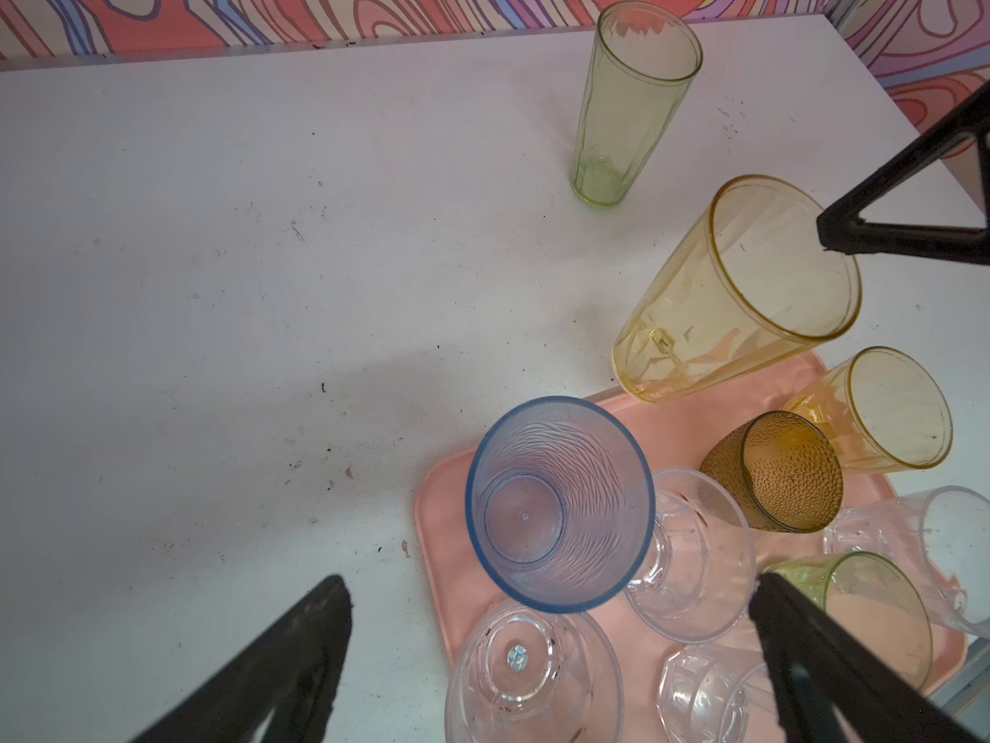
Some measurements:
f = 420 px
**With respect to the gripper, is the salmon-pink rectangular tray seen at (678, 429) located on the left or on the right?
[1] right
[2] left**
1

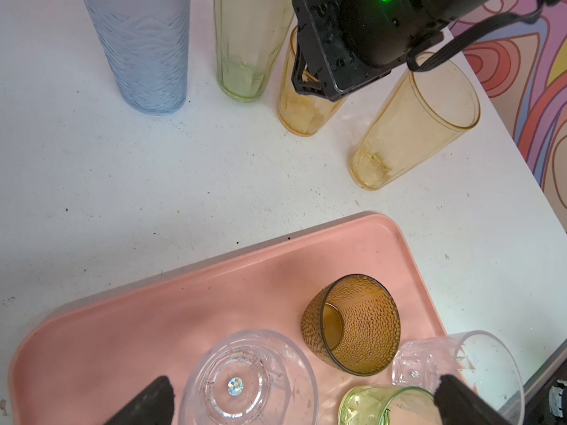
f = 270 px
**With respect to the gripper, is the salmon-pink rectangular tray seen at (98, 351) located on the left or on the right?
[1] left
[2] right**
1

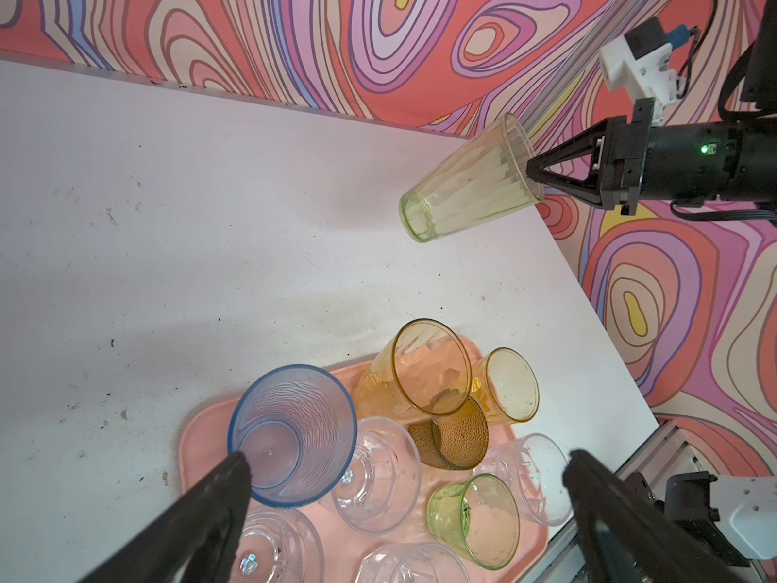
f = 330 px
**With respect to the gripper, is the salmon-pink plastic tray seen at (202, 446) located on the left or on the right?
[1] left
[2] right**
1

